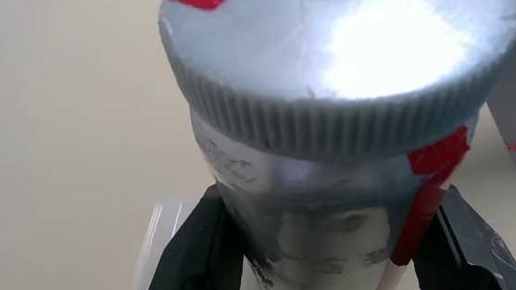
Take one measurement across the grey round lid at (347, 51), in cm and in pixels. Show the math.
Physical span: about 5.0 cm
Edge pixels: (167, 51), (509, 51)
Span in pixels = 509 - 167 = 342 px
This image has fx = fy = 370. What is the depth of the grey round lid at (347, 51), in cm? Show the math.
Depth = focal length * physical span / span in pixels = 370 * 5.0 / 342 = 5.4 cm
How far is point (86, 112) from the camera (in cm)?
33.6
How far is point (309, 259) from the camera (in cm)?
8.2
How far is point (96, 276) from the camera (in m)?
0.235
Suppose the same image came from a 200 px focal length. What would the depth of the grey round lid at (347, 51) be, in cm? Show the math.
Depth = focal length * physical span / span in pixels = 200 * 5.0 / 342 = 2.9 cm
